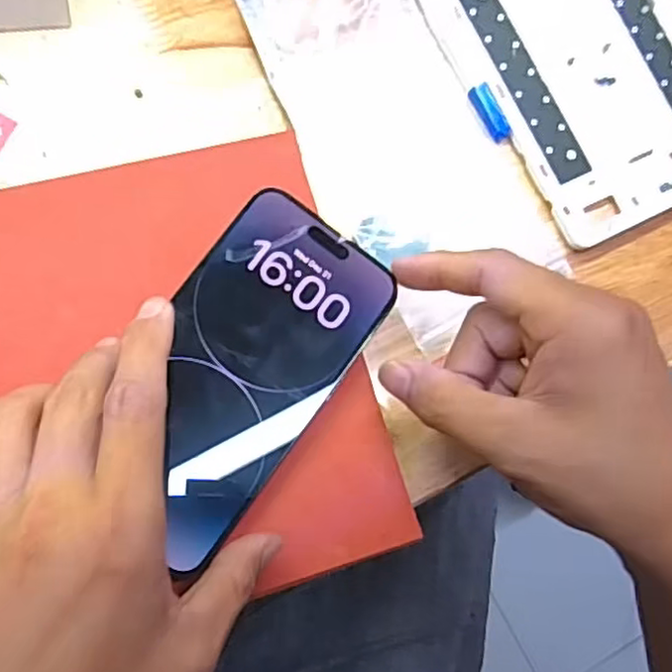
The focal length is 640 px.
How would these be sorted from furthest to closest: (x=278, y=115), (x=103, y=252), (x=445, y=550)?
(x=445, y=550), (x=278, y=115), (x=103, y=252)

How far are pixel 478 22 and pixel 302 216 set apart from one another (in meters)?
0.150

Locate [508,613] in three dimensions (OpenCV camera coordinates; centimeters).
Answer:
(27.5, 44.9, 100.7)

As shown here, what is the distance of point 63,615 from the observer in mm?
162

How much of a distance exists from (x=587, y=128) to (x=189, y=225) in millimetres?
208

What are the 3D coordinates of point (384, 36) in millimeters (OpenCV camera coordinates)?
(19, -139, 351)

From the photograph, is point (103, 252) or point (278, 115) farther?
point (278, 115)

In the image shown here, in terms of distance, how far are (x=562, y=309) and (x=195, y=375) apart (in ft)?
0.454

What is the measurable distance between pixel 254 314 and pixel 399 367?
0.210 ft

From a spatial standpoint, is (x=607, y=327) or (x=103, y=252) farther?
(x=103, y=252)

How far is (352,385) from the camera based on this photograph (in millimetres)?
290

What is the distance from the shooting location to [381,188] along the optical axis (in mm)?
332

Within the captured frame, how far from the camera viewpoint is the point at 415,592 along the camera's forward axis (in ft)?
1.374

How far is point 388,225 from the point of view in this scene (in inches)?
12.88

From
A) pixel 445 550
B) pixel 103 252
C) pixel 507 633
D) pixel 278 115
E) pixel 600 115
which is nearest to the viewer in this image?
pixel 103 252

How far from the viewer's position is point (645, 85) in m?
0.380

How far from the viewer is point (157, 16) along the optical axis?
328mm

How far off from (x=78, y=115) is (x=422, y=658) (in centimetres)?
37.2

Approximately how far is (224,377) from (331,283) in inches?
2.44

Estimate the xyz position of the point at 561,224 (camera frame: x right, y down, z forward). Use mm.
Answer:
(107, -49, 347)

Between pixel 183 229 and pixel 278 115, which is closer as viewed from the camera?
pixel 183 229

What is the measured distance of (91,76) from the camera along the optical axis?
0.310 metres

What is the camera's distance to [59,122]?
11.78 inches
